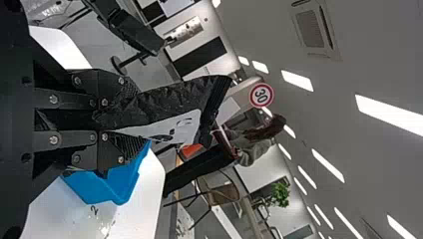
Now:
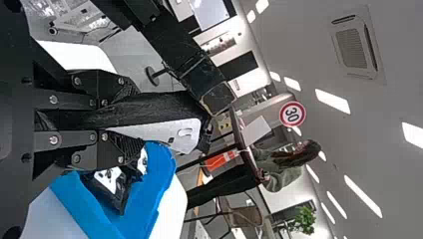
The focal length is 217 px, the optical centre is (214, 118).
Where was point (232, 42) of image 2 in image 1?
[199, 28]
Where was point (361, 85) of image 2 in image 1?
[321, 63]
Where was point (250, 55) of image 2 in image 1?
[218, 41]
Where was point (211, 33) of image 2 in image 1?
[177, 19]
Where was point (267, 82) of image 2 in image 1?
[237, 67]
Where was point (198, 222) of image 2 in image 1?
[178, 205]
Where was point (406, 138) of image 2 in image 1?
[359, 109]
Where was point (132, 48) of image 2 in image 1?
[94, 37]
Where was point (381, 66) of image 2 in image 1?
[336, 44]
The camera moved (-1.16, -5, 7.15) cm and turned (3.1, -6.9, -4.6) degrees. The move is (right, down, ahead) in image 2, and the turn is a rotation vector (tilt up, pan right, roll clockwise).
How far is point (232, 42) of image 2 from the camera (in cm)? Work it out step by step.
In image 1: (199, 28)
Lens distortion: small
With the camera's turn undone = (199, 28) rotated by (-3.1, 6.9, 4.6) degrees = (232, 42)
Shift in x = 232 − 232 = 0 px, too small to triangulate
Estimated depth ≈ 686.4 cm
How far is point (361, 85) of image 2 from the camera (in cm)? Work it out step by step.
In image 1: (321, 63)
Lens distortion: small
With the camera's turn undone = (321, 63) rotated by (-3.1, 6.9, 4.6) degrees = (358, 82)
Shift in x = 358 − 361 = -3 px, too small to triangulate
Estimated depth ≈ 308.9 cm
